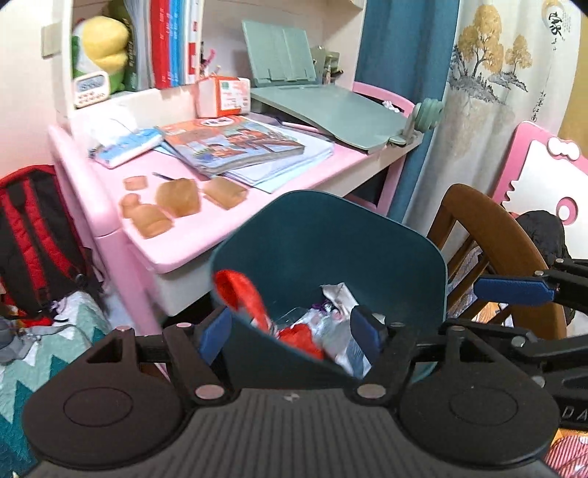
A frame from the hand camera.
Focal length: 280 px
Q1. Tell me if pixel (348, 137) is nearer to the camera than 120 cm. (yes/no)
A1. yes

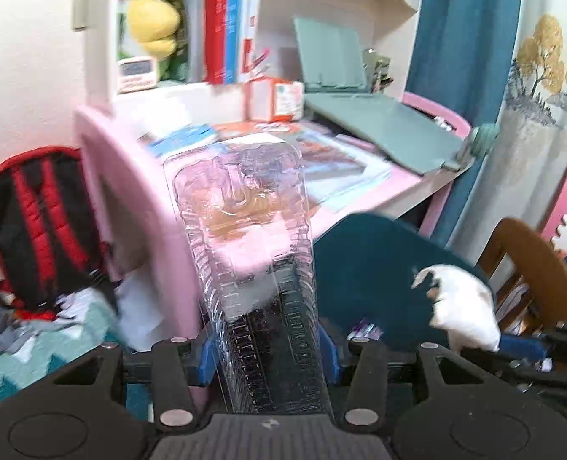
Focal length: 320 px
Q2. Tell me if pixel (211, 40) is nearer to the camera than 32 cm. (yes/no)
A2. no

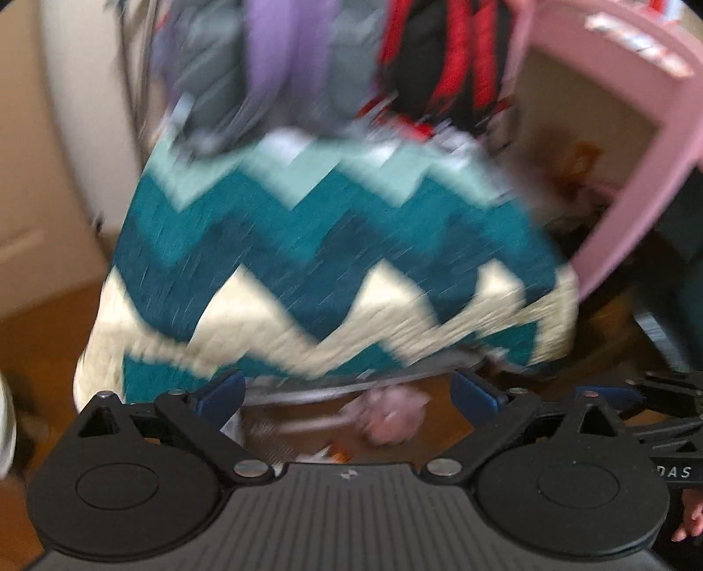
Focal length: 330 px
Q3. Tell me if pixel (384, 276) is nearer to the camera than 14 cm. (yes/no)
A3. no

